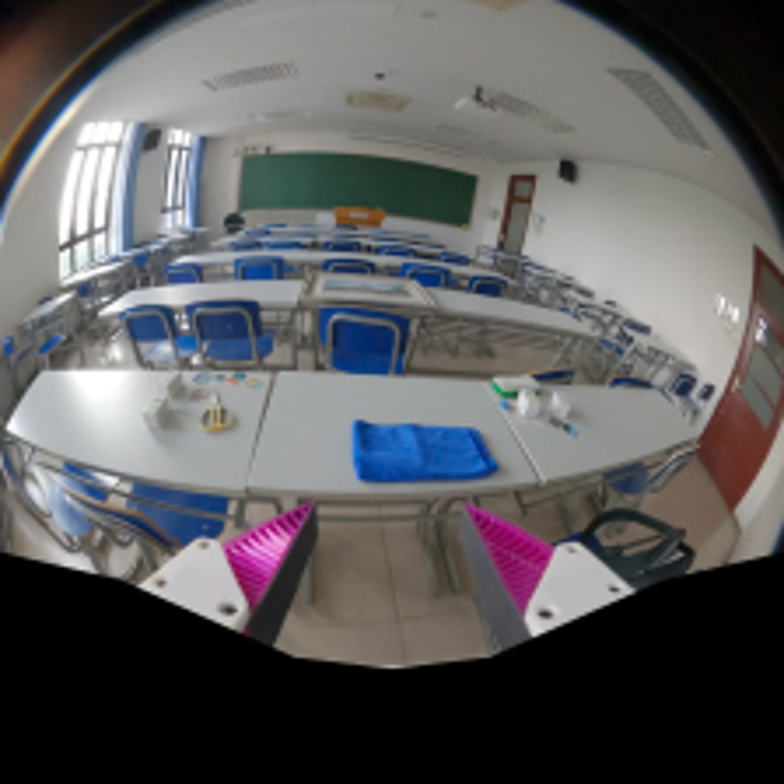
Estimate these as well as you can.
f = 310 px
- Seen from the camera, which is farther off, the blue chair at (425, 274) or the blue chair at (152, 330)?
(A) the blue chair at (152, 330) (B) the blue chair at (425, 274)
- (B) the blue chair at (425, 274)
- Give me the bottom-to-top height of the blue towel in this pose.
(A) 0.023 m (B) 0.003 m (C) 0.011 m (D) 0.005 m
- (A) 0.023 m
